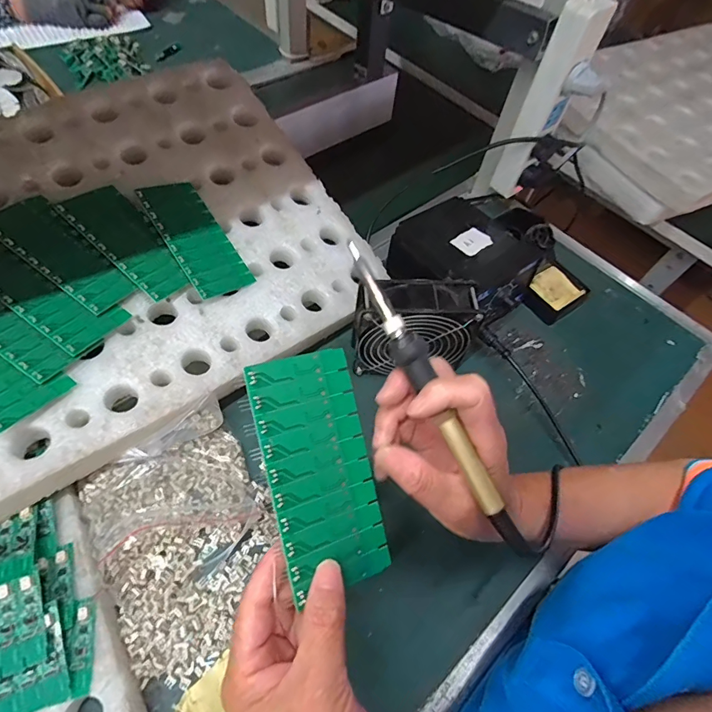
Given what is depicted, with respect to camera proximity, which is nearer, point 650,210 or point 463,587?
point 463,587

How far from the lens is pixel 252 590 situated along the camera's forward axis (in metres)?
0.234

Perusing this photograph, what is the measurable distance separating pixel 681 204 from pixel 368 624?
69.5 cm

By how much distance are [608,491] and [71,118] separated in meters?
0.646

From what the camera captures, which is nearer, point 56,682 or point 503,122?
point 56,682

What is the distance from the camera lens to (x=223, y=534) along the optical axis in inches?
15.28

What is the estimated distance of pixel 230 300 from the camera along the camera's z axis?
442mm

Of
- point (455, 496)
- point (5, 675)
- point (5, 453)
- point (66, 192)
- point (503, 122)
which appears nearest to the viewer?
point (455, 496)

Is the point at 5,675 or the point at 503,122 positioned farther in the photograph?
the point at 503,122

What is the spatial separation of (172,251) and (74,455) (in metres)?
0.207

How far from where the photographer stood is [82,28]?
31.20 inches

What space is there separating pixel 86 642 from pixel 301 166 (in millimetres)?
508

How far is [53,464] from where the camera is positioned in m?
0.331

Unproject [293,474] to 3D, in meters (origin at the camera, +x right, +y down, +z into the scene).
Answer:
(-0.035, 0.068, 0.246)

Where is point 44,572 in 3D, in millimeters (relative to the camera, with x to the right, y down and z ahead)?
(-241, 167, 332)

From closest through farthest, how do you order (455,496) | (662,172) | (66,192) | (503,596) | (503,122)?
1. (455,496)
2. (503,596)
3. (66,192)
4. (503,122)
5. (662,172)

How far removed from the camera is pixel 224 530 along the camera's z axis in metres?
0.389

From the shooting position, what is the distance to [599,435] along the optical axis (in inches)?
18.71

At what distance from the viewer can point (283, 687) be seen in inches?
8.40

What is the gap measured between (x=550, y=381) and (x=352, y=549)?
35.3 centimetres

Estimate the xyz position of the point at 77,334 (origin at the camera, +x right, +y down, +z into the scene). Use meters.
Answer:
(-0.242, -0.019, 0.373)

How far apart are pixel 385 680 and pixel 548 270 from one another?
49.0cm

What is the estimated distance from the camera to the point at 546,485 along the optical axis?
319 mm
